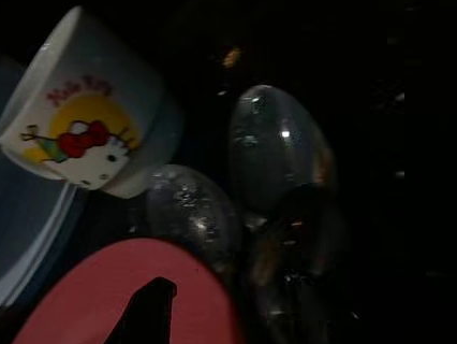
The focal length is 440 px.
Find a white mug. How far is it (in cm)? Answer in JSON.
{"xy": [87, 104], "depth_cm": 20.9}
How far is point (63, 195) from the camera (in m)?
0.308
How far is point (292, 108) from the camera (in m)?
0.150
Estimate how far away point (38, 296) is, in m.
0.330
